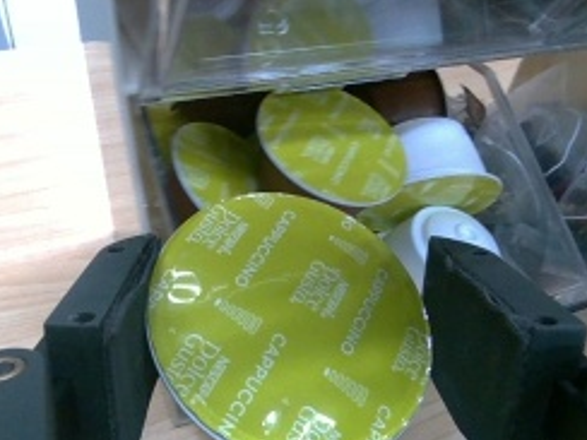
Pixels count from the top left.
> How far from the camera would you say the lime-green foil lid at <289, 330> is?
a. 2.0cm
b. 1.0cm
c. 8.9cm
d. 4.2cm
c
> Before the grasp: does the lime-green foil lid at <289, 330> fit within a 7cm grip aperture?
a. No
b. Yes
b
